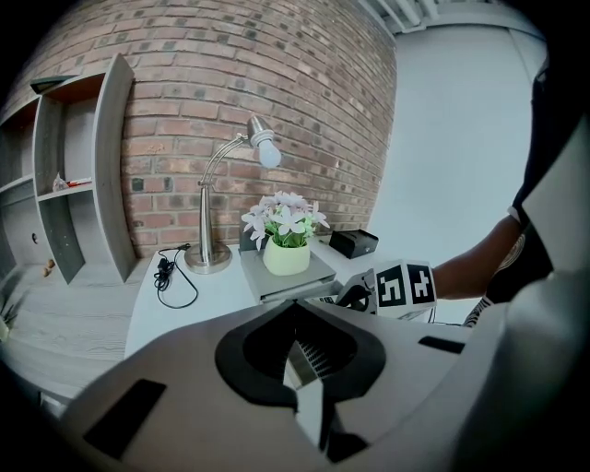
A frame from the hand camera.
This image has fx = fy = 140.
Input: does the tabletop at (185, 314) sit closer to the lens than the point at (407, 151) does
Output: yes
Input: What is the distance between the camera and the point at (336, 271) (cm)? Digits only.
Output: 49.5
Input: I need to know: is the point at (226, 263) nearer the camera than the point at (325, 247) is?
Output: yes
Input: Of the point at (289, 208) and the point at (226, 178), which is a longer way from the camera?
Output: point at (226, 178)
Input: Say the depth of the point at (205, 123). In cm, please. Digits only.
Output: 31.9
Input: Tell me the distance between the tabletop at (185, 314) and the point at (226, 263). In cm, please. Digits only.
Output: 19.4
